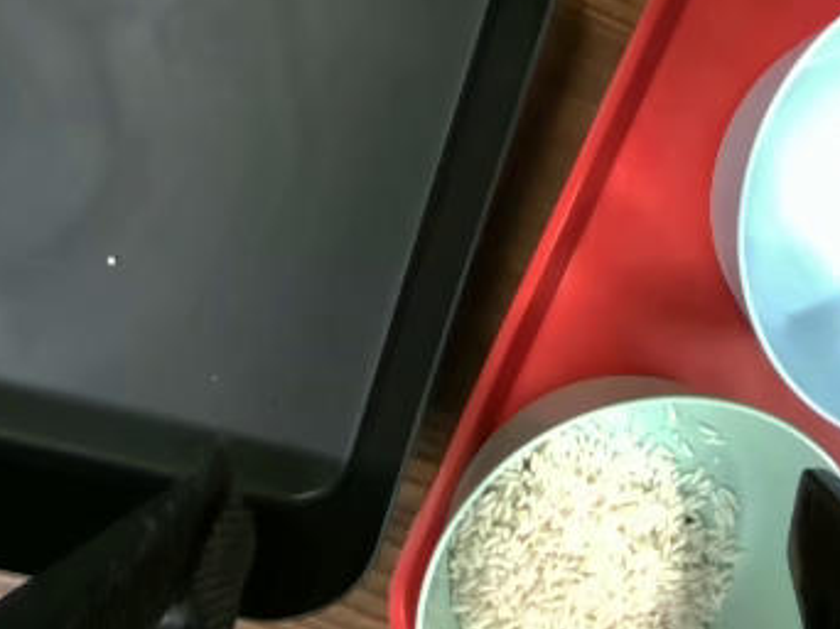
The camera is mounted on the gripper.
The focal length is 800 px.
Input: Splitting the photo down the middle, which half would be safe to throw away if the part of the black tray at pixel x=138, y=13 is needed, left or right?
(A) right (B) left
Output: (A)
Input: If the black tray at pixel x=138, y=13 slid sideways at a constant speed, which way, right or left, would get it out of the photo later?
(A) right (B) left
Output: (A)
